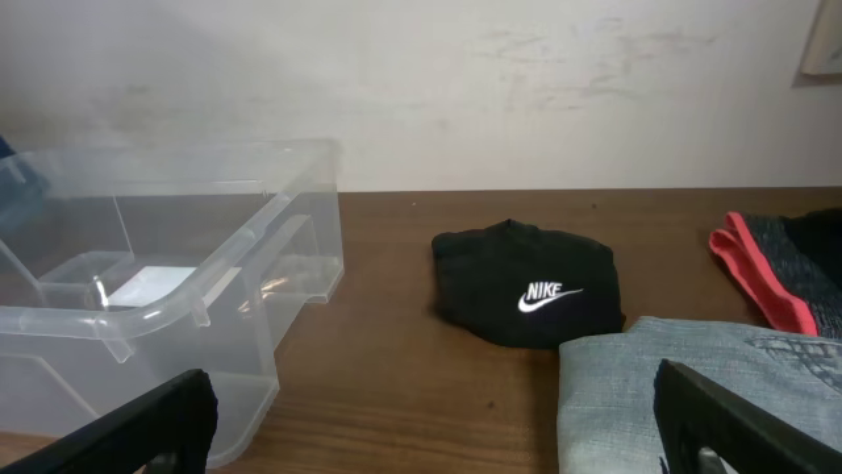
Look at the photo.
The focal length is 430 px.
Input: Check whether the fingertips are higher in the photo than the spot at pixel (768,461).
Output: Yes.
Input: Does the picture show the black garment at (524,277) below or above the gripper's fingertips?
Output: The black garment at (524,277) appears above the gripper's fingertips in the picture.
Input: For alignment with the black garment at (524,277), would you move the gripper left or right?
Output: Relative to my fingers, the black garment at (524,277) is on my right.
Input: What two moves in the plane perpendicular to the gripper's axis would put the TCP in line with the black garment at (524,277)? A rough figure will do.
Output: The in-plane displacement from the gripper axis to the black garment at (524,277) amounts to 90 millimetres right and 114 millimetres down.
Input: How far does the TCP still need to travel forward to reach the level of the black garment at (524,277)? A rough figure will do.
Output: The fingertips would come level with the black garment at (524,277) after a forward move of 248 millimetres.
